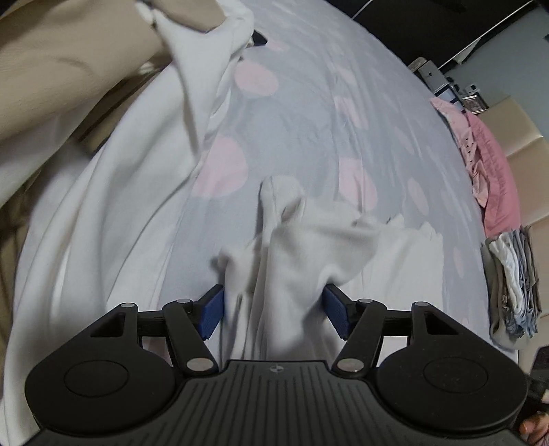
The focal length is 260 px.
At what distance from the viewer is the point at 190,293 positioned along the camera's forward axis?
0.141m

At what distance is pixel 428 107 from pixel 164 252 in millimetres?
1084

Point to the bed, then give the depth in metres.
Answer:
(302,103), 0.280 metres

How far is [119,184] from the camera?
102mm

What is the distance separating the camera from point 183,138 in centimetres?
13.1

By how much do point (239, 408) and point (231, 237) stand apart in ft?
0.427

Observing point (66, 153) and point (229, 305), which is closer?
point (66, 153)

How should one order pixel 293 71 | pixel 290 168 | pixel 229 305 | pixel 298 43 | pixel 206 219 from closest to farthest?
1. pixel 229 305
2. pixel 206 219
3. pixel 290 168
4. pixel 293 71
5. pixel 298 43

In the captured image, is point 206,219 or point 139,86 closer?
point 139,86

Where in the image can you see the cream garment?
(343, 247)

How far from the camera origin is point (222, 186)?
7.05 inches

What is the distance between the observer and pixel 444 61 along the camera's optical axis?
5.440 ft

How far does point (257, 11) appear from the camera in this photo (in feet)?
1.186

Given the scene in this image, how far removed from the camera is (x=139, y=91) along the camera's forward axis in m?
0.111

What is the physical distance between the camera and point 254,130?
21.9 centimetres

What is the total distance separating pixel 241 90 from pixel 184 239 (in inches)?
6.68

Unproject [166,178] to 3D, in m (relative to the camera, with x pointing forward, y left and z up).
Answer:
(0.129, 0.060, 0.026)

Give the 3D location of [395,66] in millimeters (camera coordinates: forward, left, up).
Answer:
(831, -508, 683)

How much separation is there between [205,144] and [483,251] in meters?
0.733
